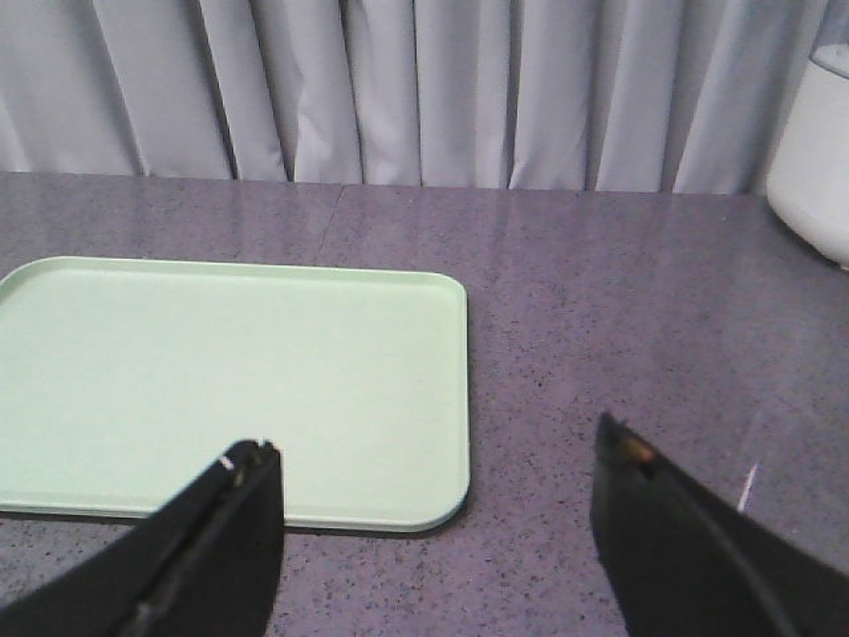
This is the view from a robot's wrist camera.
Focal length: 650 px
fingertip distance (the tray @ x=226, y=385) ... 34.8 cm
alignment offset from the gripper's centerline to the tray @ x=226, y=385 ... left: 13.5 cm and down: 13.4 cm
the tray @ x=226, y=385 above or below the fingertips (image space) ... above
